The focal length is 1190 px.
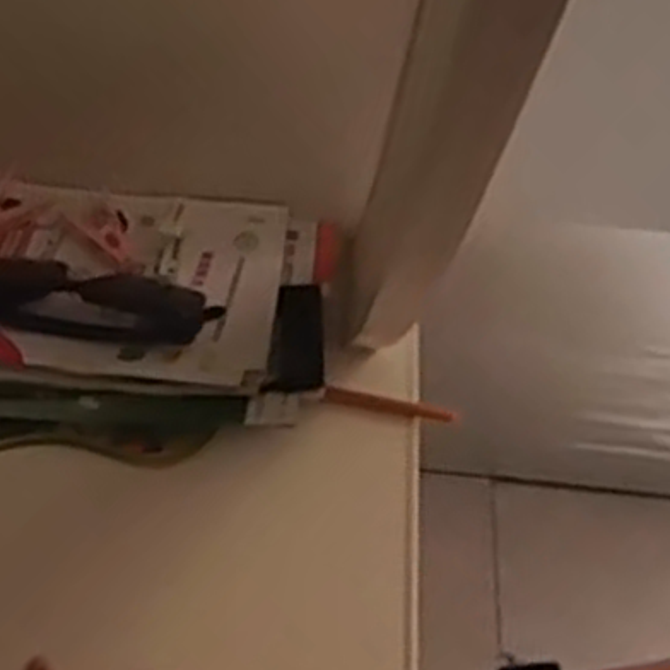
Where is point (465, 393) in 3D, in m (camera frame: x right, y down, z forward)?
(0.155, 0.070, 1.428)

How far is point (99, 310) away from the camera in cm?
59.6

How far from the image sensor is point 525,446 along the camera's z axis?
4.781 ft

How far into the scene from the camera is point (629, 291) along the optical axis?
1312mm

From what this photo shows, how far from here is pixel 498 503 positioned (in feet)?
4.75

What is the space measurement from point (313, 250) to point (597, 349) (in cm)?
77.1

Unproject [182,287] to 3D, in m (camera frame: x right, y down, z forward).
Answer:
(-0.080, -0.025, 0.622)

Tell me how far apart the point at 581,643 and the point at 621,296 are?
402 mm

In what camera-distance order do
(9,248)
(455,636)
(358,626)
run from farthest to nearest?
(455,636), (9,248), (358,626)

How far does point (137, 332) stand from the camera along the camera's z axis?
59.0 cm

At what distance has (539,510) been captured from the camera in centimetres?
145.2

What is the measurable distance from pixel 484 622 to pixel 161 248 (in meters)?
0.86

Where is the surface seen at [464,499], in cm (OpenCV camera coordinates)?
(15.4, 19.7, 144.0)

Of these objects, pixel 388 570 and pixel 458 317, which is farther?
pixel 458 317

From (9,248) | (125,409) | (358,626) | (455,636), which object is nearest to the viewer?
(358,626)

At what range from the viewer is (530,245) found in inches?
51.25

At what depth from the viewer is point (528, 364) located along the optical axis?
1.40m

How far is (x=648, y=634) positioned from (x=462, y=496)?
0.26 m

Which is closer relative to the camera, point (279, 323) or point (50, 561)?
point (50, 561)

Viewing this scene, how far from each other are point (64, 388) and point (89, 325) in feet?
0.12

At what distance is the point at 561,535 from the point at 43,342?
0.98 meters

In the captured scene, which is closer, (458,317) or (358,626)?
(358,626)

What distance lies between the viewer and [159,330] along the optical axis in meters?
0.59
